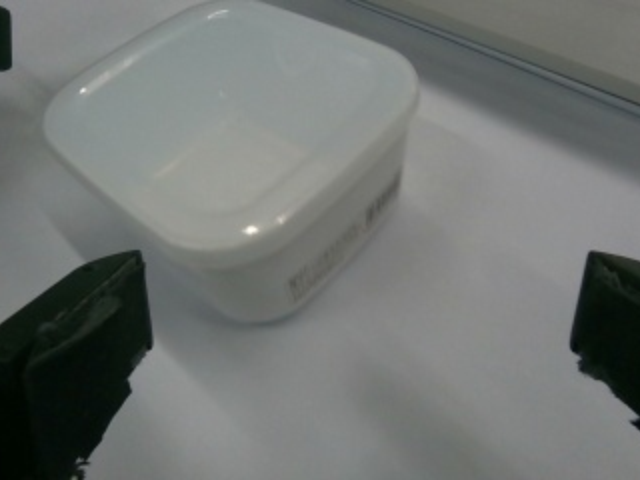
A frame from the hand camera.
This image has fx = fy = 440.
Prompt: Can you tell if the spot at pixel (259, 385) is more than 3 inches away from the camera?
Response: Yes

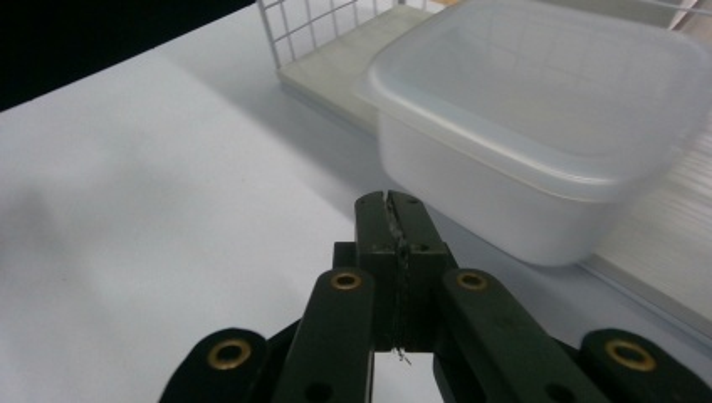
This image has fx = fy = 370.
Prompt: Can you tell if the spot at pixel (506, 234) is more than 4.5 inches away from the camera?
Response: Yes

